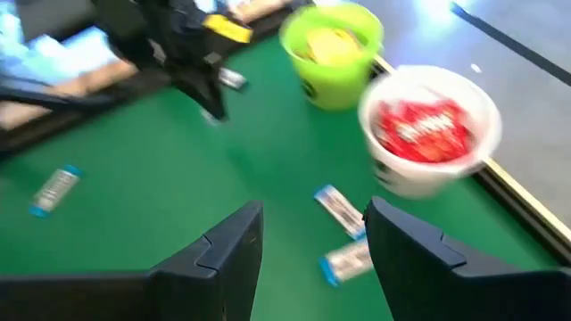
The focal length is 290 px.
Q1. Tell me the depth offset from the white bucket located at (426, 134) to the point at (102, 135). Measure in cm.
A1. About 23.5 centimeters.

Q2. Please report the distance between the lens and the point at (44, 143). Measure in cm.
A2. About 58.4 centimeters.

Q3. distance camera the point at (118, 78)
Measure in cm.
A3. About 63.0 centimeters.

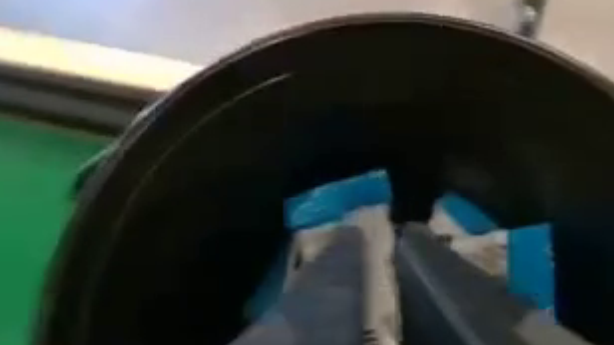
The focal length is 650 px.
Q4. Please report the distance between the lens and the point at (230, 134). Measure in cm.
A4. About 17.8 centimeters.

Q5. distance camera the point at (509, 14)
Measure in cm.
A5. About 128.5 centimeters.

